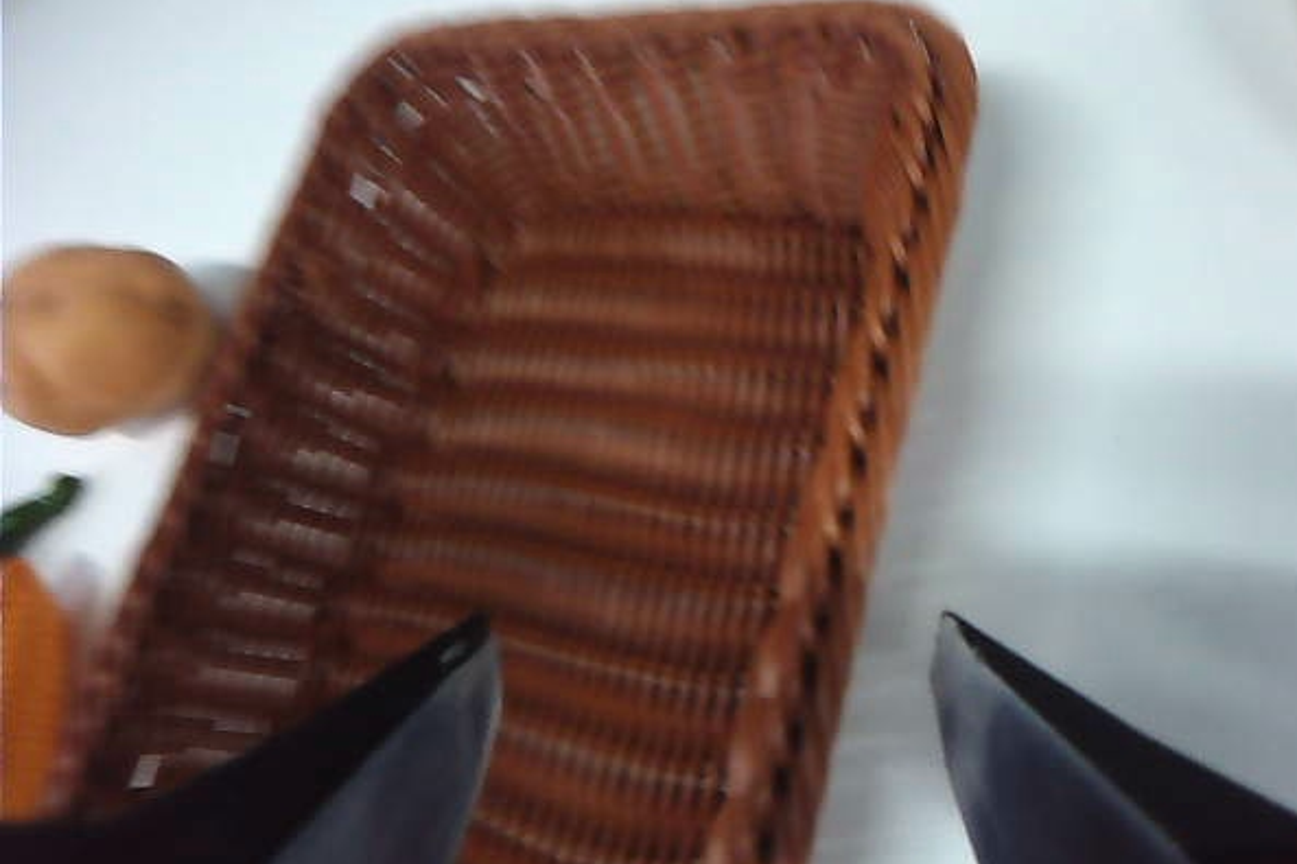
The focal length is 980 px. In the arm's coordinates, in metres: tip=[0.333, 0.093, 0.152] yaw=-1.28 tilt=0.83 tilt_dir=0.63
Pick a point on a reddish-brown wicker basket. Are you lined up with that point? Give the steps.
Reddish-brown wicker basket: at (565, 370)
Where the gripper would land, going straight down: (839, 717)
Gap right in the image ~ -0.093 m
Gap up in the image ~ 0.115 m
Image right, in the arm's axes = (cos(yaw), sin(yaw)) = (cos(-1.28), sin(-1.28)) = (0.287, -0.958)
Image up, in the arm's axes = (-sin(yaw), cos(yaw)) = (0.958, 0.287)
Move = gap right * image right + gap up * image up = -0.093 * (0.287, -0.958) + 0.115 * (0.958, 0.287) = (0.083, 0.122) m
New position = tip + move = (0.333, 0.093) + (0.083, 0.122) = (0.416, 0.215) m
Length of the move = sqrt(0.083**2 + 0.122**2) = 0.148 m
Lined up (within 0.02 m)? 0.148 >= 0.02, so no
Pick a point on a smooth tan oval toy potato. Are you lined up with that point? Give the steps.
Smooth tan oval toy potato: at (110, 327)
Where the gripper would land, going straight down: (839, 717)
Gap right in the image ~ -0.231 m
Gap up in the image ~ 0.129 m
Image right, in the arm's axes = (cos(yaw), sin(yaw)) = (cos(-1.28), sin(-1.28)) = (0.287, -0.958)
Image up, in the arm's axes = (-sin(yaw), cos(yaw)) = (0.958, 0.287)
Move = gap right * image right + gap up * image up = -0.231 * (0.287, -0.958) + 0.129 * (0.958, 0.287) = (0.057, 0.258) m
New position = tip + move = (0.333, 0.093) + (0.057, 0.258) = (0.390, 0.351) m
Length of the move = sqrt(0.057**2 + 0.258**2) = 0.264 m
Lined up (within 0.02 m)? 0.264 >= 0.02, so no
